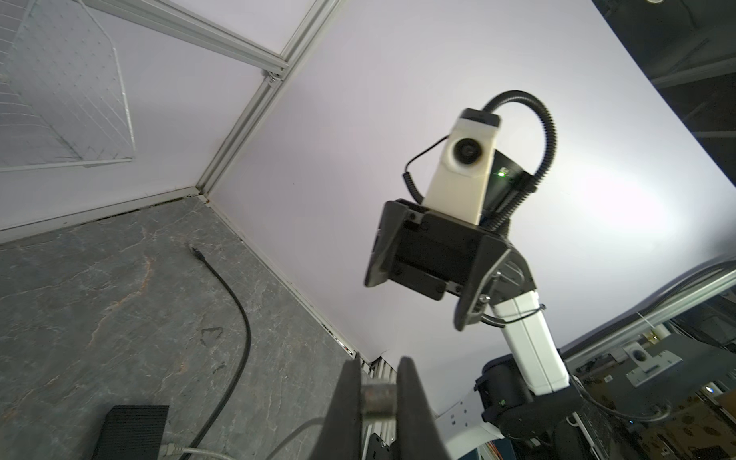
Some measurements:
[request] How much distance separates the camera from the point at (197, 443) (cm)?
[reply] roughly 43.0 centimetres
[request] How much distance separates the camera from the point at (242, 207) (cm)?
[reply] roughly 80.1 centimetres
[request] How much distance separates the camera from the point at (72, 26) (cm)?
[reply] roughly 25.0 centimetres
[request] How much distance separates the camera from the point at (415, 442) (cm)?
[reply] roughly 6.3 centimetres
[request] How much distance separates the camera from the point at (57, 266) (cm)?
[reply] roughly 44.1 centimetres
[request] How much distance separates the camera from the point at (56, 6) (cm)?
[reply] roughly 24.8 centimetres
